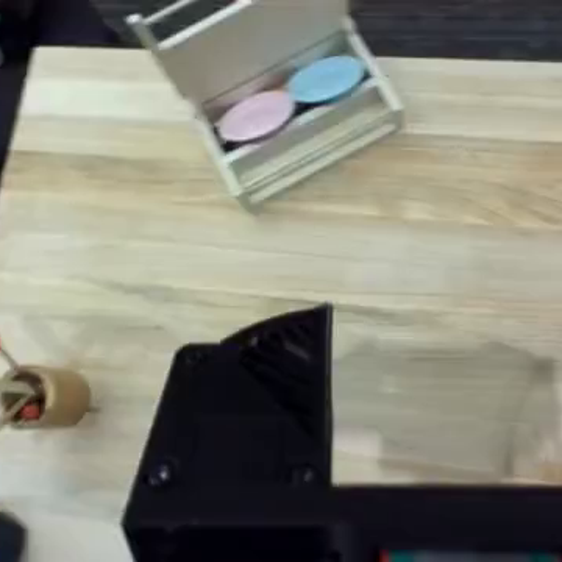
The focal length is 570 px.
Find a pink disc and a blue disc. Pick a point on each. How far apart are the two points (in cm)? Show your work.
Pink disc: pixel (256, 117), depth ~ 56.4 cm
Blue disc: pixel (330, 77), depth ~ 57.6 cm
Gap in the image plane ~ 8.5 cm
Depth gap = 57.6 - 56.4 = 1.2 cm
Straight-line distance = sqrt(gap in the image plane**2 + depth gap**2) = sqrt(8.5**2 + 1.2**2) = 8.6 cm
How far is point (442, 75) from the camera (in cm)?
59.6
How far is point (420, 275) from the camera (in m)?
0.551
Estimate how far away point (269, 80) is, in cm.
60.4
